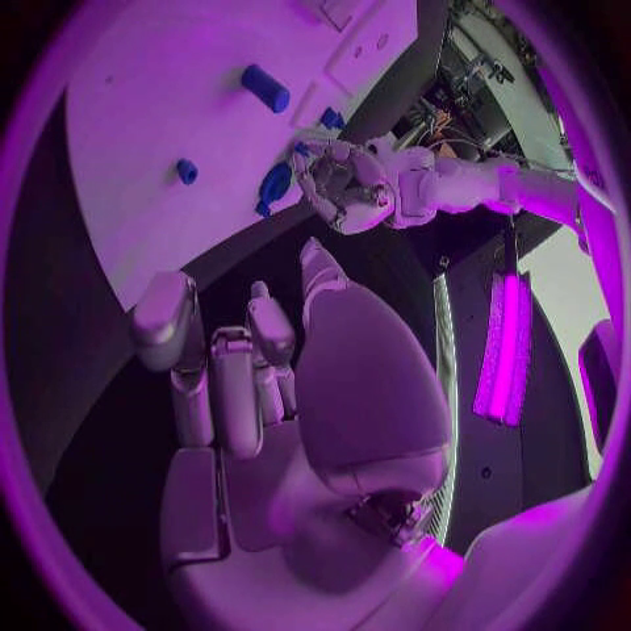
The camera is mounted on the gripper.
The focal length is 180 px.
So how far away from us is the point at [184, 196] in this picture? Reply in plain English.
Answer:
The point at [184, 196] sits 12.5 centimetres from the camera.
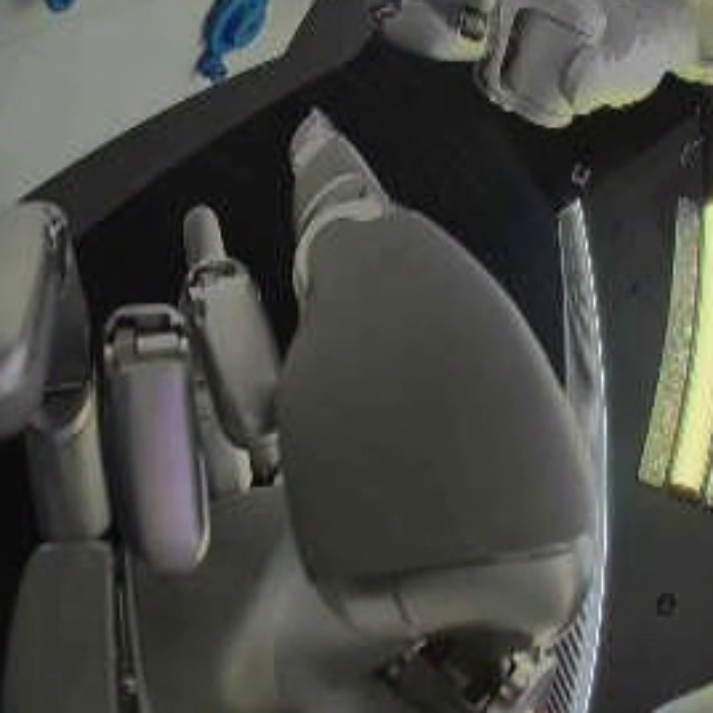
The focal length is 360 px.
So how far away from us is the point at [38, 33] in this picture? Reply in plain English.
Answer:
The point at [38, 33] sits 8.4 centimetres from the camera.
